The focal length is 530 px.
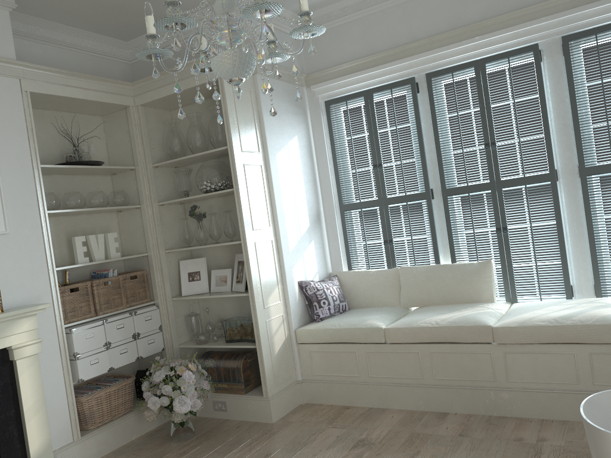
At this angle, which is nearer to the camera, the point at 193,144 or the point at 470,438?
the point at 470,438

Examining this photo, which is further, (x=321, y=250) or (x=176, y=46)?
(x=321, y=250)

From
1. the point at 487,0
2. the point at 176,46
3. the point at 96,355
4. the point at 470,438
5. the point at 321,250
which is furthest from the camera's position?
the point at 321,250

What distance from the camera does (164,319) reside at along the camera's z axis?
176 inches

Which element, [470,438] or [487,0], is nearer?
[470,438]

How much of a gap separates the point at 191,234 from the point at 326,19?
7.43 feet

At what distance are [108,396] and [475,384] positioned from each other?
265cm

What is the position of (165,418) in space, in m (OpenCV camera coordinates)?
(-0.99, 1.34, 3.75)

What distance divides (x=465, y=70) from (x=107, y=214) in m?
3.22

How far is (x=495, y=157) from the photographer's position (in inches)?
163

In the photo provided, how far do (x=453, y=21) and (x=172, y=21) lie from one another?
3.30 m

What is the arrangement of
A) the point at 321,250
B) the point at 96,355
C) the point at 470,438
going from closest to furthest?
1. the point at 470,438
2. the point at 96,355
3. the point at 321,250

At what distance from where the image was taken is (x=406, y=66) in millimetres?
4449

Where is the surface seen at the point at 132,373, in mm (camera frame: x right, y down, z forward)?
(-1500, 1247, 4579)

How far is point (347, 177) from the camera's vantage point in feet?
16.0

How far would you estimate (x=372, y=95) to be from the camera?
15.1 ft

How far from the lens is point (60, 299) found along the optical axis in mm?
3755

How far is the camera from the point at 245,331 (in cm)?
425

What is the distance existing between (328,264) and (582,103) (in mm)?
2438

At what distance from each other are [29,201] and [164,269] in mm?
1228

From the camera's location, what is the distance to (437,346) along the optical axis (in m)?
3.73

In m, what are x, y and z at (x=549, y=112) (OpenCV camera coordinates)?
(1.84, -0.88, 3.98)

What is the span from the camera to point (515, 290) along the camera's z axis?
414cm
